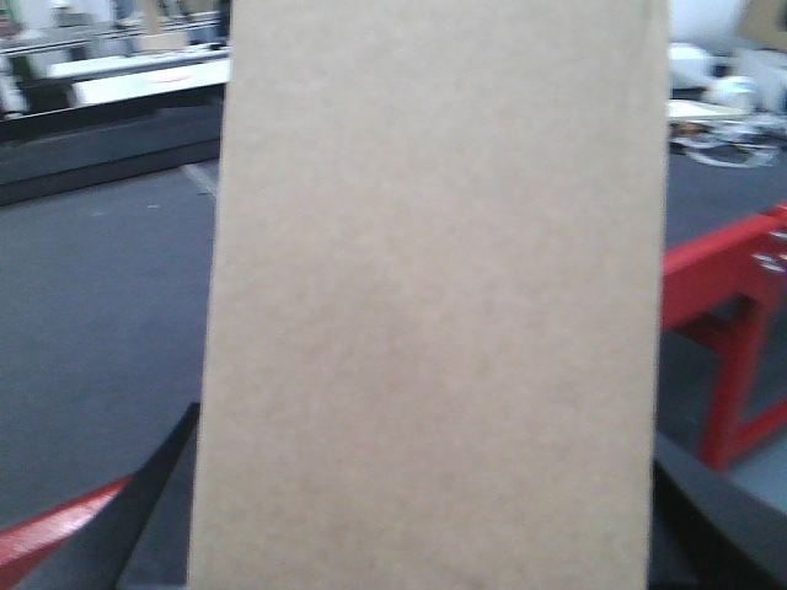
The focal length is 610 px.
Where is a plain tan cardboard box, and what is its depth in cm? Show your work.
Pixel: (431, 272)
Opposite edges: (212, 284), (658, 305)
Apparent size = √((658 - 212)² + (305 - 284)²) = 446 px
True size ≈ 5.6 cm
Distance from the camera = focal length · true size / apparent size = 610 · 5.6 / 446 = 7.7 cm
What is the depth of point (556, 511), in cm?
7.4
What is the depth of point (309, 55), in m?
0.078
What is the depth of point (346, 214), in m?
0.076
